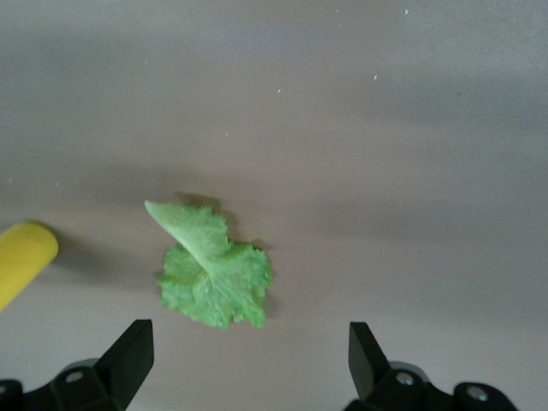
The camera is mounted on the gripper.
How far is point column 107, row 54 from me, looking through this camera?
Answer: 253 mm
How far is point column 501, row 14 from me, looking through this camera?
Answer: 228 mm
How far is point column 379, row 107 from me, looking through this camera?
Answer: 260 mm
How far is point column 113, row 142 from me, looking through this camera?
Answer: 285 mm
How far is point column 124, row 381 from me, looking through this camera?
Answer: 121 mm
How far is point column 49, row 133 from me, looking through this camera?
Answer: 285 mm
